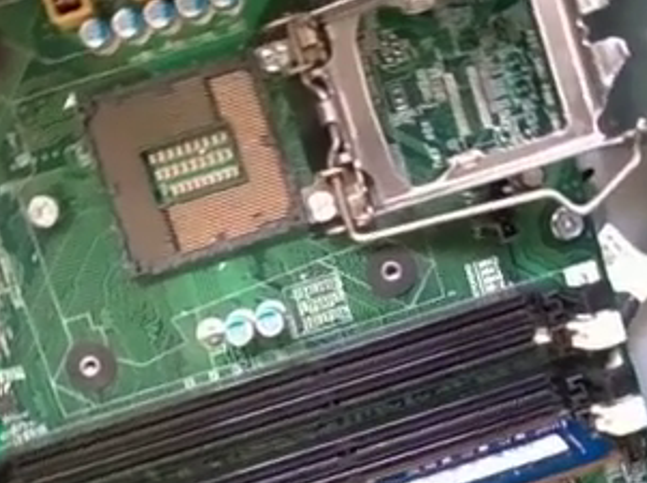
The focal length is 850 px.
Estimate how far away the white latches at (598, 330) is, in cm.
18.2
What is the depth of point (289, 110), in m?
0.197
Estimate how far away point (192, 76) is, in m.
0.193
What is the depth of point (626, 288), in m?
0.205
